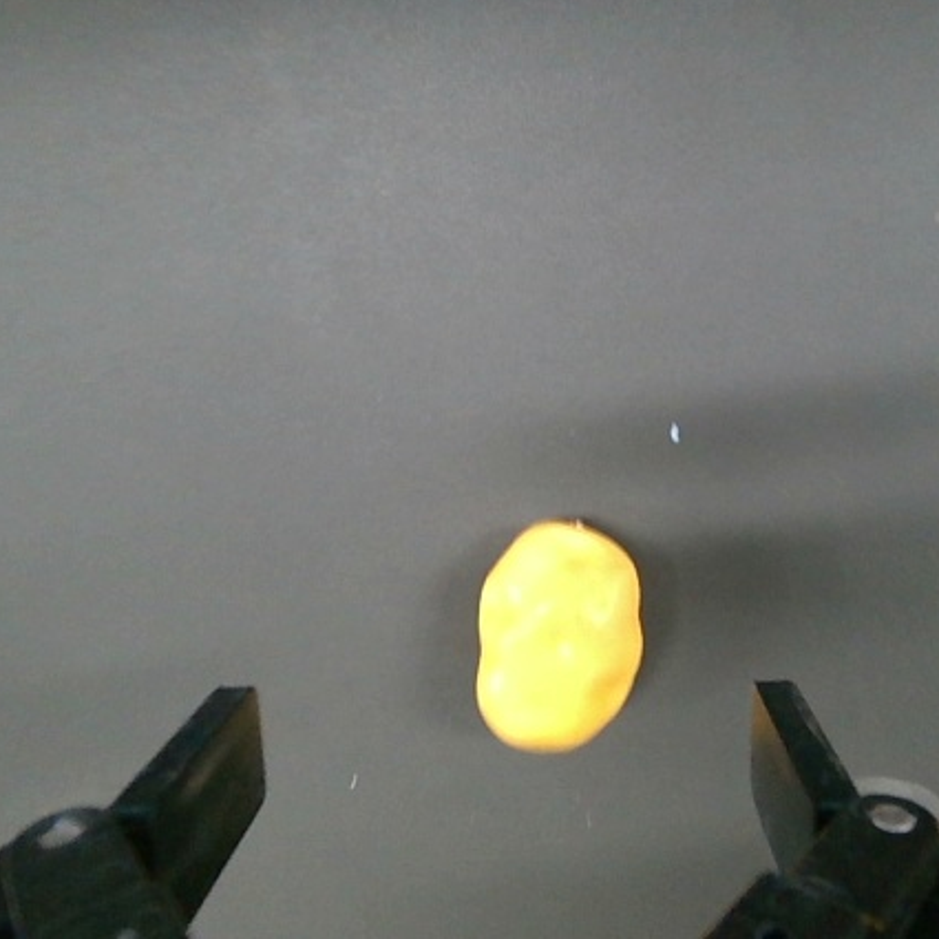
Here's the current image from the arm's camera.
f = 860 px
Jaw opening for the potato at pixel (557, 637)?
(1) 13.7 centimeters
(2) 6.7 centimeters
2
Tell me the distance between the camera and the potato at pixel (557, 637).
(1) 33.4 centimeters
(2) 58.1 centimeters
1
